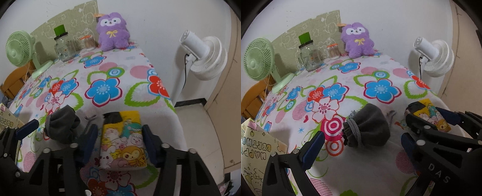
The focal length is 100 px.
Prompt: Can you tell me which is farther away, the pouch at (62, 126) or the point at (150, 40)?
A) the point at (150, 40)
B) the pouch at (62, 126)
Response: A

Prompt: Say the depth of the yellow cartoon tissue pack at (122, 140).
A) 17.5 cm
B) 2.8 cm
C) 5.2 cm
D) 9.6 cm
Response: D

Prompt: Figure out the depth difference between the point at (99, 93) and the closer point at (125, 109)
A) 7.3 cm
B) 3.6 cm
Response: B

Prompt: Which one's further back, the point at (83, 110) or the point at (87, 75)?
A) the point at (83, 110)
B) the point at (87, 75)
Response: B

Prompt: Depth to the point at (151, 35), please.
A) 45.0 cm
B) 78.4 cm
Response: A

